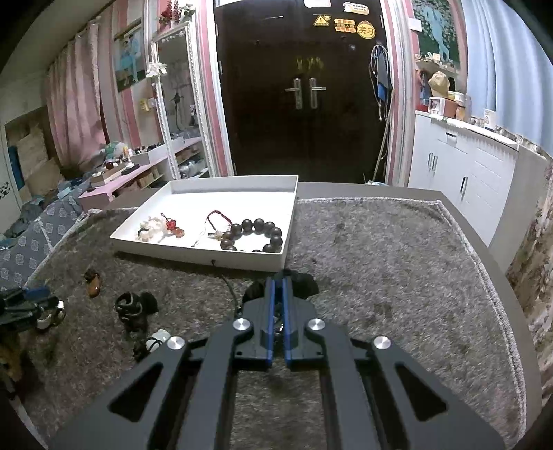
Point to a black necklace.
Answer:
(304,282)

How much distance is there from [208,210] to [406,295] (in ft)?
1.25

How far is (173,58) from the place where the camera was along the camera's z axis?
1189 millimetres

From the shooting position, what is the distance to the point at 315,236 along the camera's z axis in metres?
0.33

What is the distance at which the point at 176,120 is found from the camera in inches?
65.89

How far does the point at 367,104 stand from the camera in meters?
1.45

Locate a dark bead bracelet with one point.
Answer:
(257,235)

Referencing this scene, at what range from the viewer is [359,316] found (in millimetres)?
205

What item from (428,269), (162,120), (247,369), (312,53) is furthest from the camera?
(162,120)

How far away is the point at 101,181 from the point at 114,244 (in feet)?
4.43

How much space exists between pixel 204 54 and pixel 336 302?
1891mm

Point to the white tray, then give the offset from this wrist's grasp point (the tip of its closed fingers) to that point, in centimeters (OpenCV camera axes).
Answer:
(221, 260), offset (-7.7, 0.7, 14.7)

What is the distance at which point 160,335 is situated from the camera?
7.56 inches

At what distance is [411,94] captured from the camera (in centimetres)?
108.4

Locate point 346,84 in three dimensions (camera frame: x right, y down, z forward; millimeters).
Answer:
(570, -1164, 1390)

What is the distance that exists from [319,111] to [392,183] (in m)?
0.87

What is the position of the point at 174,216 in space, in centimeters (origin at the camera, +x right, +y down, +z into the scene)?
(-21.7, -2.2, 40.9)

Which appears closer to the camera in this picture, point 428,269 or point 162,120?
point 428,269

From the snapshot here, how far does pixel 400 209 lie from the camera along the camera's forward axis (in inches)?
14.52

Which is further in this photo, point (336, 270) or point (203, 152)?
point (203, 152)
